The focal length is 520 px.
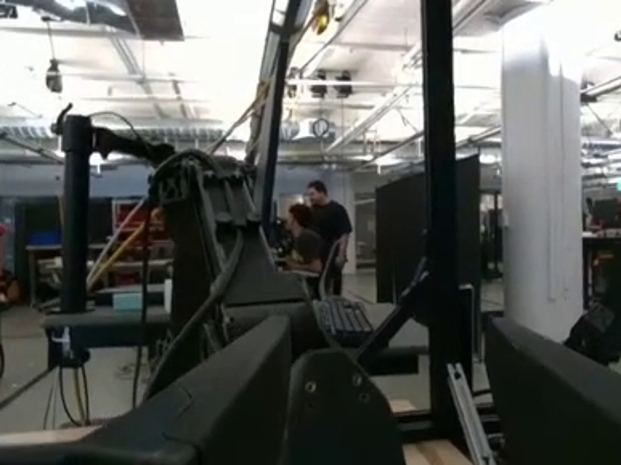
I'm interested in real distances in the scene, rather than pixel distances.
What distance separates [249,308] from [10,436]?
615 millimetres

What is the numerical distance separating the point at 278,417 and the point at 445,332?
666 mm

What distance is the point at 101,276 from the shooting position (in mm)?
1119

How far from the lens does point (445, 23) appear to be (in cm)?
70.6

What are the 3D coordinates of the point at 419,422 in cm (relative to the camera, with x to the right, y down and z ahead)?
(15.9, 27.5, 73.6)

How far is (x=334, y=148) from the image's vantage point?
503.9 cm

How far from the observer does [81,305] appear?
3.414ft

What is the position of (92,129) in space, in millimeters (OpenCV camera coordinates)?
(-422, -201, 1041)

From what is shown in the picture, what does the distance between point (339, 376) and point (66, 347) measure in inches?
37.09

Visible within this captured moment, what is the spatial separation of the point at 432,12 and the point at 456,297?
1.290 ft

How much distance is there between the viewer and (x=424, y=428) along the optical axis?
2.358 ft

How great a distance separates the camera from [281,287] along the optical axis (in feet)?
1.211

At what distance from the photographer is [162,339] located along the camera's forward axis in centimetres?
97.8

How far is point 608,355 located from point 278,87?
2.325 feet

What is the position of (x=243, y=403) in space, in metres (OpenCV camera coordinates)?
(-0.009, 0.023, 0.071)

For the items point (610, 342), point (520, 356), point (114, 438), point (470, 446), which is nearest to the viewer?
point (114, 438)

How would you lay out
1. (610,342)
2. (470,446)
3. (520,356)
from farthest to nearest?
(610,342)
(470,446)
(520,356)

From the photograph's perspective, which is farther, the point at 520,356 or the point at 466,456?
the point at 466,456

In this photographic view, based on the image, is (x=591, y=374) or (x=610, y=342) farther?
(x=610, y=342)

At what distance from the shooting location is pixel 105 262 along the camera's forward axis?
3.684ft

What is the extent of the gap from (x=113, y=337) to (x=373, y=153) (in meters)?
4.259

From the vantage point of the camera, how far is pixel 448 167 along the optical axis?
0.716 m

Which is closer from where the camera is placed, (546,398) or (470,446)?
(546,398)
